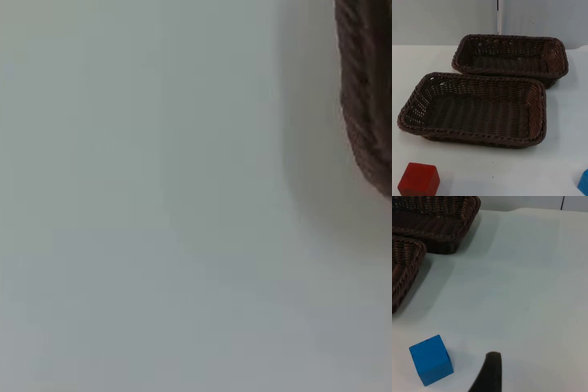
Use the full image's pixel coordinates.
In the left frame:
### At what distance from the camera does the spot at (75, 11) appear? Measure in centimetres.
Along the camera's viewing axis, the spot at (75, 11) is 58 cm out.

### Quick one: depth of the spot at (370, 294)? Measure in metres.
The spot at (370, 294) is at a depth of 0.47 m.

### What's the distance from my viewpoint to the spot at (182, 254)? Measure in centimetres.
The range from the camera to the spot at (182, 254) is 48 cm.

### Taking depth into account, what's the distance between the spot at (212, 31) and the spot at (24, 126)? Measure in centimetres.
The spot at (24, 126) lies at a distance from the spot at (212, 31) of about 13 cm.

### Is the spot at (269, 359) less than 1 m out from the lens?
Yes

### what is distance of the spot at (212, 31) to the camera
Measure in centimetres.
The range from the camera to the spot at (212, 31) is 57 cm.

